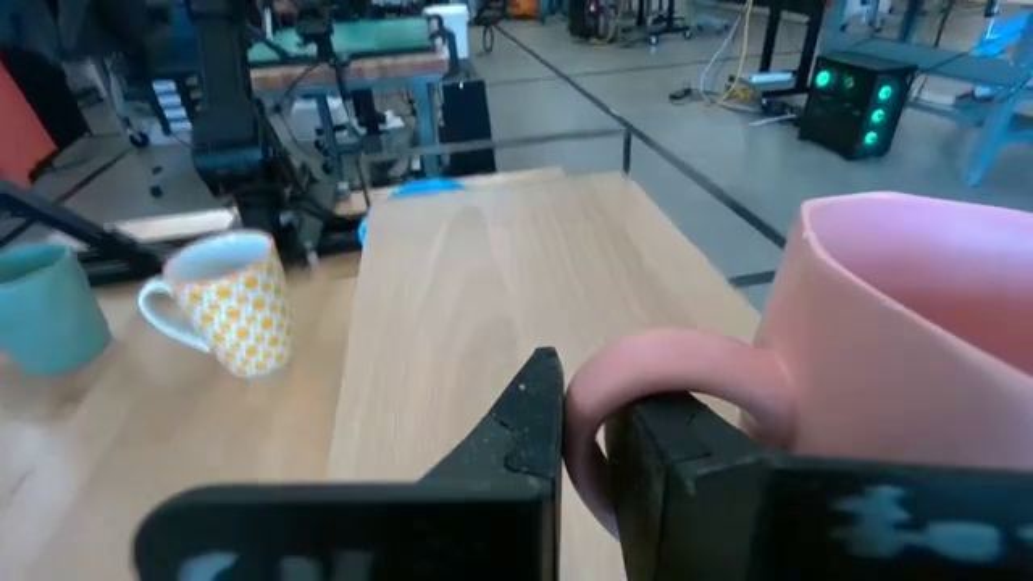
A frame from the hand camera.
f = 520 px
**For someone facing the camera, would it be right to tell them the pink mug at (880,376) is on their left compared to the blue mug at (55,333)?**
yes

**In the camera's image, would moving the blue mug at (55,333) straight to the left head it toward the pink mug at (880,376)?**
no

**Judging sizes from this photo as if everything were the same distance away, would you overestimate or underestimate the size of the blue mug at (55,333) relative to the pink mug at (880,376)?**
underestimate

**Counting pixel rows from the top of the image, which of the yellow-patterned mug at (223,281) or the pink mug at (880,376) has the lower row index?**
the yellow-patterned mug

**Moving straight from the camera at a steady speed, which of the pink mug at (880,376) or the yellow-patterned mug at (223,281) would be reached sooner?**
the pink mug

